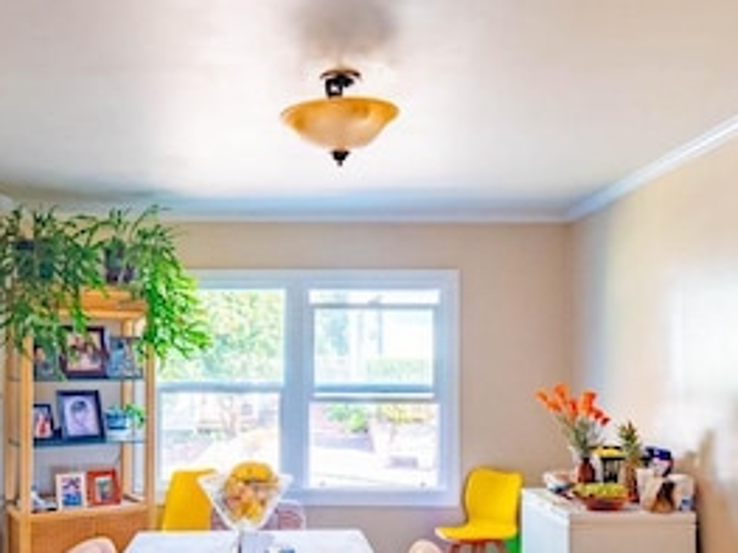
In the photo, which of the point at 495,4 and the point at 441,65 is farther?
the point at 441,65

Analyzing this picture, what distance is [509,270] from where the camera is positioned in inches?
221

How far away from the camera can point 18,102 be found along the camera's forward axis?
3.16 meters

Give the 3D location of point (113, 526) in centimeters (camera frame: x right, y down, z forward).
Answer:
(-144, 140, 454)

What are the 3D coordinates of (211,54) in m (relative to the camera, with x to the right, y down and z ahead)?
(-0.50, -0.68, 2.73)

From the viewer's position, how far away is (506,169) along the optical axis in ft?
14.4

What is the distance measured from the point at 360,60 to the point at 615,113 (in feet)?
3.88

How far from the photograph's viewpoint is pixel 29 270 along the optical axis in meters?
4.30

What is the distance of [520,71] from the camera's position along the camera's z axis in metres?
2.96

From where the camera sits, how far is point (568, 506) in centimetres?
374

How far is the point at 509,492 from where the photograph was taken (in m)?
5.14

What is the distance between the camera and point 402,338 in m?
5.53

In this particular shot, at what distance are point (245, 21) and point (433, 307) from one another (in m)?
3.31

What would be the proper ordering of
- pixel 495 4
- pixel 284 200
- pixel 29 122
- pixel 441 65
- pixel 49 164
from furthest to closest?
pixel 284 200 → pixel 49 164 → pixel 29 122 → pixel 441 65 → pixel 495 4

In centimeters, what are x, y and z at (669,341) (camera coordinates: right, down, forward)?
(141, 33, 417)

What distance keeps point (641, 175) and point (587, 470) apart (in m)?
1.53

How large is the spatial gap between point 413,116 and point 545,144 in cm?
77

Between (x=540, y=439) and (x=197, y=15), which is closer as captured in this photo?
(x=197, y=15)

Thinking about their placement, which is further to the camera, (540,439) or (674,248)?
(540,439)

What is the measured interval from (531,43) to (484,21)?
0.81 ft

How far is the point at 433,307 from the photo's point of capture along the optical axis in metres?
5.57

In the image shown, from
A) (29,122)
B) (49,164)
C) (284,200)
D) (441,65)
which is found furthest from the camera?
(284,200)

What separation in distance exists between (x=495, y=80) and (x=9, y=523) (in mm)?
3636
